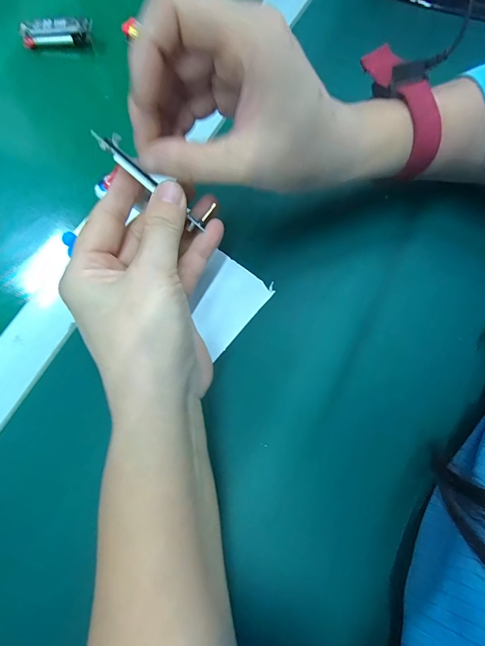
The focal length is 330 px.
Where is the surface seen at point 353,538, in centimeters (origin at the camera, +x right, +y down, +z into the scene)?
(7.1, 13.7, 21.0)

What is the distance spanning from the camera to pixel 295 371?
0.263 m

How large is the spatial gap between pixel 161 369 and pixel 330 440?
0.536 ft

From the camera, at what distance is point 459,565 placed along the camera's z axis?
0.138 metres

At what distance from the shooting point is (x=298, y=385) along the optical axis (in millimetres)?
262

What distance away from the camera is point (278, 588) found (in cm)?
18.5

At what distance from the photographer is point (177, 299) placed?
14.9 cm

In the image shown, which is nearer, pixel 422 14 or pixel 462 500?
pixel 462 500

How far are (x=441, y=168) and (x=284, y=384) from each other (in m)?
0.193

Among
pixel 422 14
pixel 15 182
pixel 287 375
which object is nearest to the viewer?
pixel 287 375

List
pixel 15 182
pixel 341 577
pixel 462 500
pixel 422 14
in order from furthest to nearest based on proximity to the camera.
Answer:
pixel 15 182, pixel 422 14, pixel 341 577, pixel 462 500

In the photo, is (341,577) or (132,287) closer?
(132,287)

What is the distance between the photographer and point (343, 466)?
0.778ft

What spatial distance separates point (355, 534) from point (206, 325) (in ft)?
0.546

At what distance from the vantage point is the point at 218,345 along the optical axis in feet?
0.716

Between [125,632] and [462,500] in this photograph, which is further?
[462,500]

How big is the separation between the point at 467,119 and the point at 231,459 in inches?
10.23

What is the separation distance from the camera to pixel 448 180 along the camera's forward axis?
23.9cm

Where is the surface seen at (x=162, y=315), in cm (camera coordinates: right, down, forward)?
(-3.4, -0.3, 14.2)

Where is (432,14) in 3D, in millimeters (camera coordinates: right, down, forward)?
(184, -299, 319)

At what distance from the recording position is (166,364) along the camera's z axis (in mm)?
138

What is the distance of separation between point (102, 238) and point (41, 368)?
0.363 ft

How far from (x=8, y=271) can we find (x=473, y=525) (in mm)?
1445
